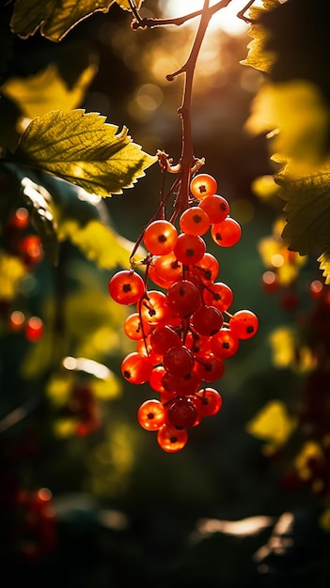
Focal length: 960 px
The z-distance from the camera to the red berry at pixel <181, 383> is 24.6 cm.
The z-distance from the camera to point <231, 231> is 25.4 cm.
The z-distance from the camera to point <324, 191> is 24.9 cm.
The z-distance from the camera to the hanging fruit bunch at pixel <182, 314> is 24.1 cm.
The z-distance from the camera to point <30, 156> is 27.7 cm.
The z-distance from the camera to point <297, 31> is 20.2 cm.
